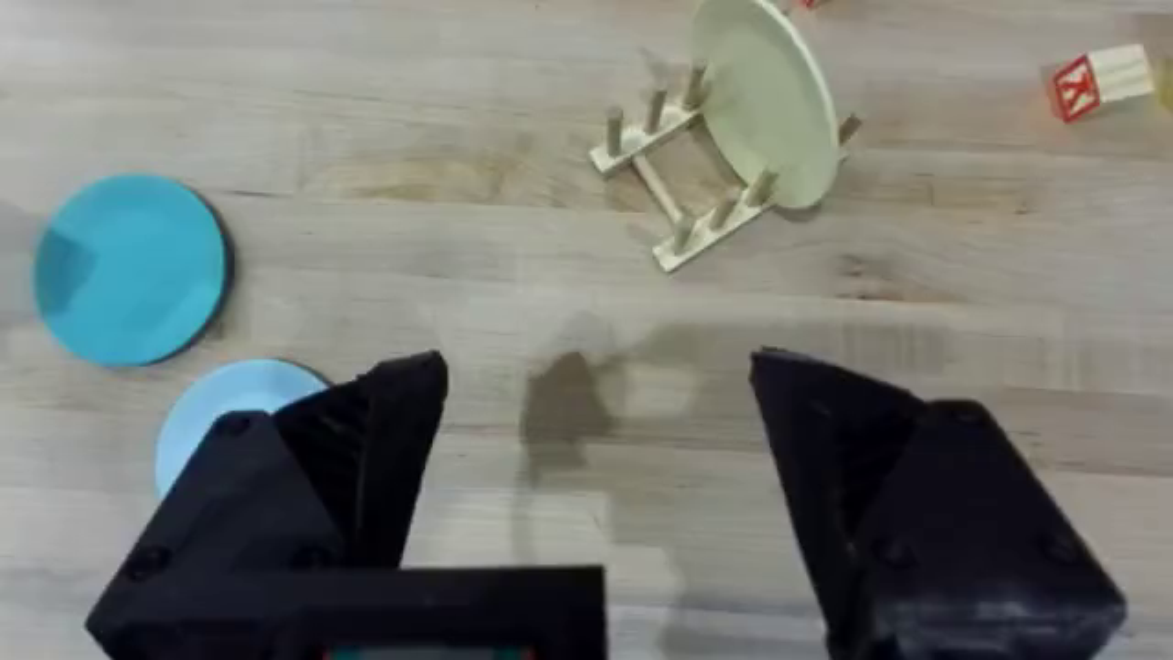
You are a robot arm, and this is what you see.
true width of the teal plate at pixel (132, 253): 11.5 cm
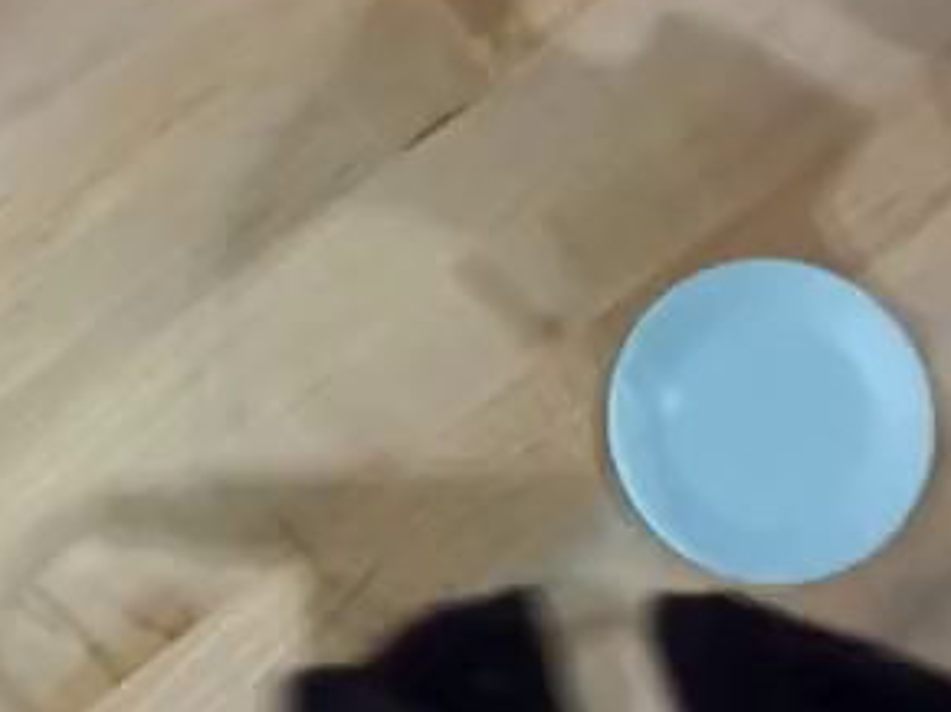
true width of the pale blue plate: 11.4 cm
